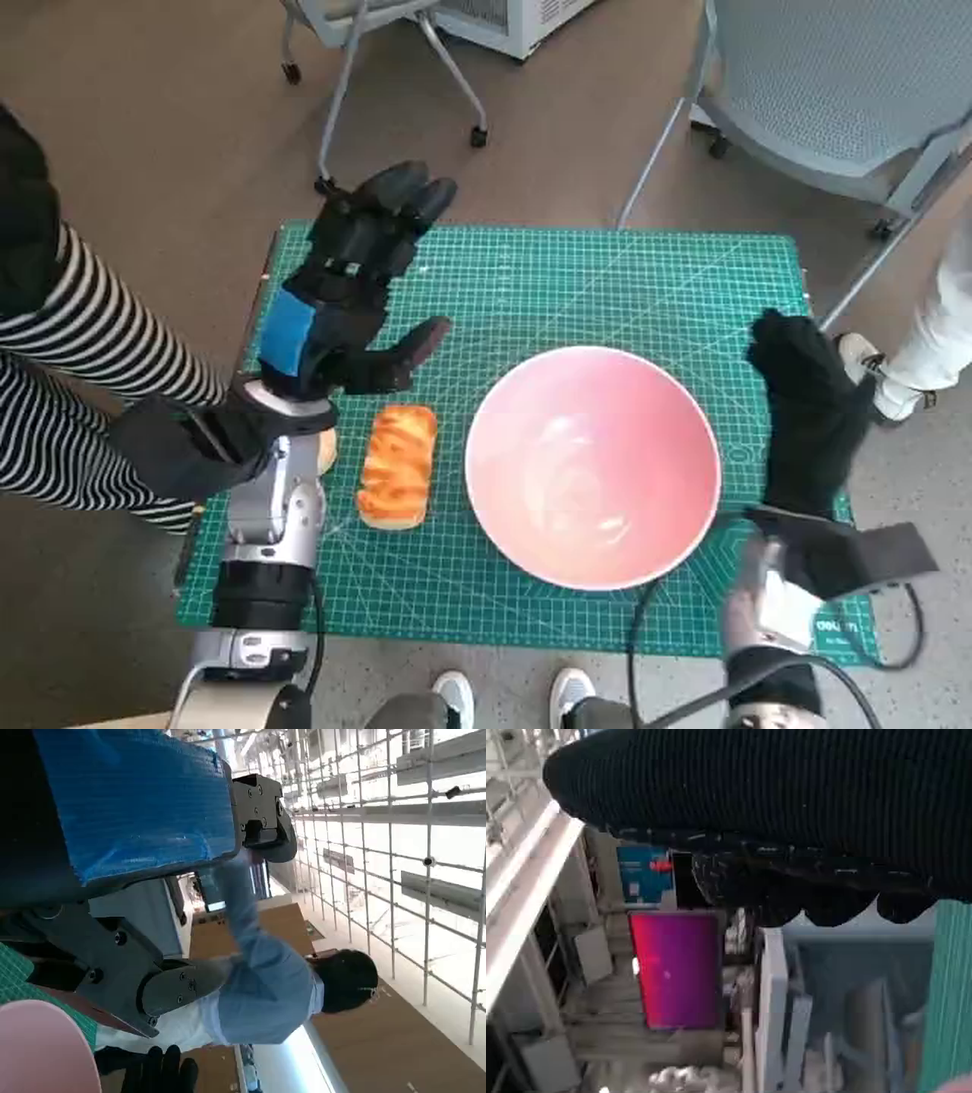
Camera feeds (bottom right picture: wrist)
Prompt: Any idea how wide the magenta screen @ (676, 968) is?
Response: 0.32 metres

